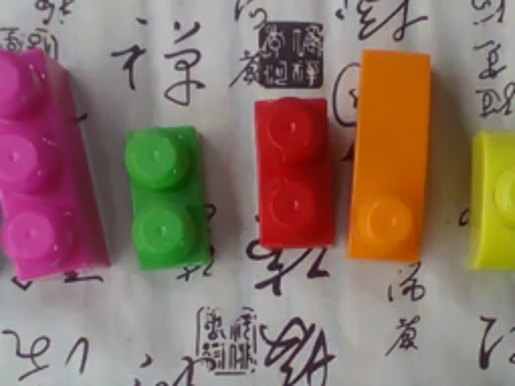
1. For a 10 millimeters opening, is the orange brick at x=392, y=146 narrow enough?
No
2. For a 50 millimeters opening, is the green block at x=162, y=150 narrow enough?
Yes
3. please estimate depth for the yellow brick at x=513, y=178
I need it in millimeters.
371 millimeters
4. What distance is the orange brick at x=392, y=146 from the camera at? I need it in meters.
0.388 meters
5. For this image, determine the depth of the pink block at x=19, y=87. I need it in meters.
0.365 meters
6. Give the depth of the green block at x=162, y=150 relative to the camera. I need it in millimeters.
385 millimeters
